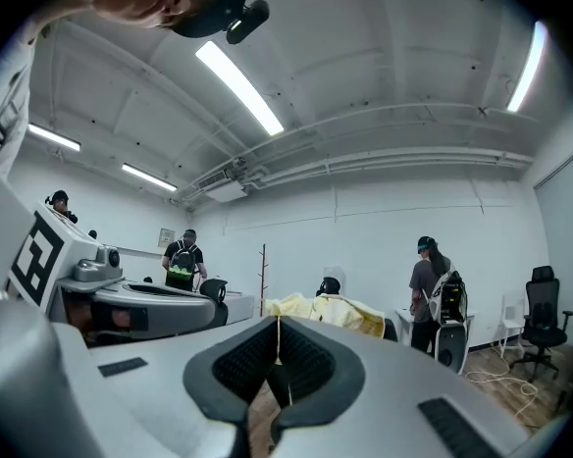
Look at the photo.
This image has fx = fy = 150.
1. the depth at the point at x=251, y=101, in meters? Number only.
1.22
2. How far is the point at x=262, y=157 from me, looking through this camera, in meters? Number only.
2.50
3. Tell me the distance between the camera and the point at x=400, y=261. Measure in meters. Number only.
1.71
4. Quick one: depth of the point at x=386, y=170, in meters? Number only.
2.12
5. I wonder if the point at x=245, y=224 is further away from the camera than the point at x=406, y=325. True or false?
True.
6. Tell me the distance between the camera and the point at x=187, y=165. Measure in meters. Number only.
2.75
